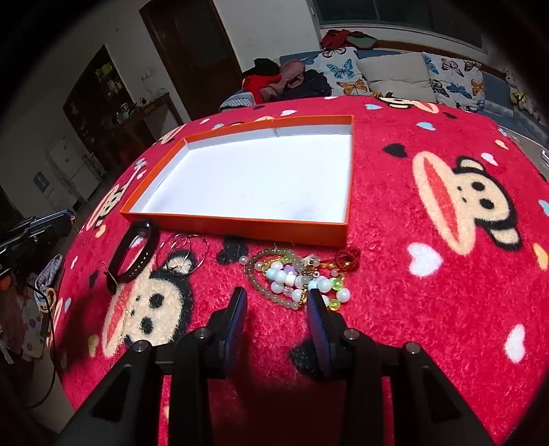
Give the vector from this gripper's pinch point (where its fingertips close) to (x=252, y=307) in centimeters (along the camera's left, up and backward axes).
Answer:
(1.8, -1.6, -2.1)

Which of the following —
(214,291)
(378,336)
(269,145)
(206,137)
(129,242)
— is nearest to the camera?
(378,336)

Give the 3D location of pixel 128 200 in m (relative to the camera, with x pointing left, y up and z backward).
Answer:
(0.222, 0.056, -0.260)

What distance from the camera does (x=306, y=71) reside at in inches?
46.70

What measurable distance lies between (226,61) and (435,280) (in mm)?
2463

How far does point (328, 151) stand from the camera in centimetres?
24.1

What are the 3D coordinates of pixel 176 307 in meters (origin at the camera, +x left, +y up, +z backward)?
(0.087, -0.062, -0.164)

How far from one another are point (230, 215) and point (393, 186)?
172 mm

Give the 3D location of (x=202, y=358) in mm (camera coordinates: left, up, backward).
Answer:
(28, -46, -68)

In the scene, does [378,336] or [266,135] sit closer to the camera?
[378,336]

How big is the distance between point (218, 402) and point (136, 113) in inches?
99.79

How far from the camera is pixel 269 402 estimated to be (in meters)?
0.10

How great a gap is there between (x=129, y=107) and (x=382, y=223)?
115.77 inches

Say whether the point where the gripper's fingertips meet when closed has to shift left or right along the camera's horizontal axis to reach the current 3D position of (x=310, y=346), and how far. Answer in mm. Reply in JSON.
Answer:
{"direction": "right", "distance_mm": 22}

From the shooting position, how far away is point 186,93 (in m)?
1.90

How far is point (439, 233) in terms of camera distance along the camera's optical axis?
142 millimetres

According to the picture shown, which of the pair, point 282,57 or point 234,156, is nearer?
point 234,156

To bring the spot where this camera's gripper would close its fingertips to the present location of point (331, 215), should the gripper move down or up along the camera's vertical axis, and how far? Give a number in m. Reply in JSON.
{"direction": "up", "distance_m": 0.055}

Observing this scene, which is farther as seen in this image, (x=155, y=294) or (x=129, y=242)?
(x=129, y=242)

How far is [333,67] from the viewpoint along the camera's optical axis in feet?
3.84

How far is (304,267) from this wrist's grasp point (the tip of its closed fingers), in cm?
3.1

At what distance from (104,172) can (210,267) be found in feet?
16.11

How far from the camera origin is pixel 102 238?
0.939 ft

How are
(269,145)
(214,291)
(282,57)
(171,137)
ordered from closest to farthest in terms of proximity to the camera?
(214,291) < (269,145) < (171,137) < (282,57)

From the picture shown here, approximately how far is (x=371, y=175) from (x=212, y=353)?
0.21m

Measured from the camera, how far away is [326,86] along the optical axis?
1.12 meters

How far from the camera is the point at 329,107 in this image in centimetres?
33.6
